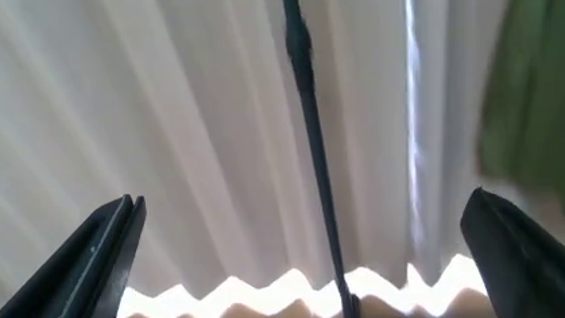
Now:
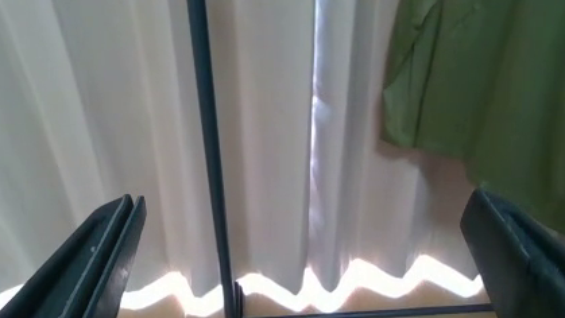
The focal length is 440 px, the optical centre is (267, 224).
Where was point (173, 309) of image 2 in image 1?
[301, 312]
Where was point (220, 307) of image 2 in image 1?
[339, 310]
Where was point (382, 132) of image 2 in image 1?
[480, 164]
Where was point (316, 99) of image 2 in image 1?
[415, 145]
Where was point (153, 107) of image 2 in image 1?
[273, 163]
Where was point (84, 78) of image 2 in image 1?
[219, 151]
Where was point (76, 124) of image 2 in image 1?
[214, 182]
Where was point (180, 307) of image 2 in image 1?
[307, 310]
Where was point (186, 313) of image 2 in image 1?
[312, 315]
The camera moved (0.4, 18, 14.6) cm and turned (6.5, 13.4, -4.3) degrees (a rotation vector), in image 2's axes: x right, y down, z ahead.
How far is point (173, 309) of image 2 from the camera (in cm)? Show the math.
In image 1: (301, 312)
Lens distortion: small
Corrected for the turn = (301, 312) rotated by (-6.5, -13.4, 4.3) degrees = (188, 365)
Disparity in y = 365 − 309 = 56 px
Pixels from centre = 365 − 224 = 141 px
Depth = (focal length × move down − pixels from centre × move ahead) / disparity = (440 × 18 − 141 × 14.6) / 56 = (7920 − 2058.6) / 56 = 5861.4 / 56 = 104.7 cm
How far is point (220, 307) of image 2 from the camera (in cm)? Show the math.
In image 1: (339, 310)
Lens distortion: small
Corrected for the turn = (339, 310) rotated by (-6.5, -13.4, 4.3) degrees = (227, 364)
Disparity in y = 364 − 307 = 57 px
Pixels from centre = 364 − 224 = 140 px
Depth = (focal length × move down − pixels from centre × move ahead) / disparity = (440 × 18 − 140 × 14.6) / 57 = (7920 − 2044) / 57 = 5876 / 57 = 103.1 cm
